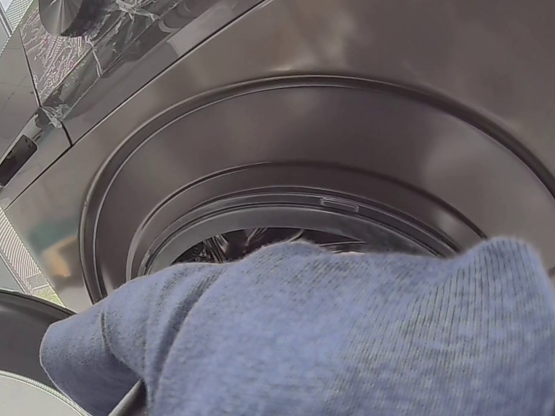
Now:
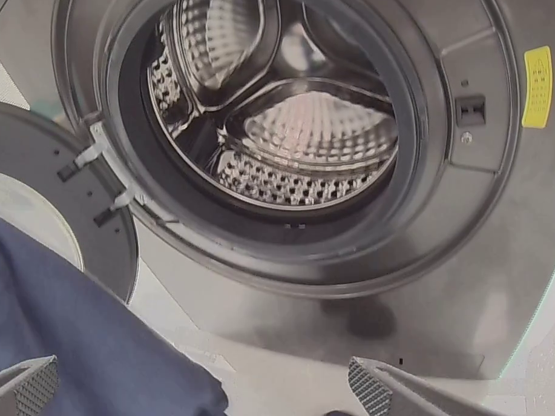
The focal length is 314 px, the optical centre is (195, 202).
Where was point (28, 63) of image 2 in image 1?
[52, 253]
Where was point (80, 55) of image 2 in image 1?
[112, 258]
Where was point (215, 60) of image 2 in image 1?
hidden
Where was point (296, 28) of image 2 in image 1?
hidden
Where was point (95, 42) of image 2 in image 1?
[130, 250]
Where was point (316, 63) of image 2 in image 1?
hidden
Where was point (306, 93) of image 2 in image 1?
[341, 252]
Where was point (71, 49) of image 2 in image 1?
[100, 250]
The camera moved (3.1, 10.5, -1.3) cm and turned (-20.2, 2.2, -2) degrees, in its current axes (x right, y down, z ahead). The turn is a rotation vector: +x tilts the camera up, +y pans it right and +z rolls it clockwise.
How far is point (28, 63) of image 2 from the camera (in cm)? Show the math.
Same point in image 1: (52, 253)
Lens distortion: too large to triangulate
Estimated depth: about 35.1 cm
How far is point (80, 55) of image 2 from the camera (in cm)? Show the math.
Same point in image 1: (112, 258)
Lens distortion: too large to triangulate
Estimated depth: about 31.1 cm
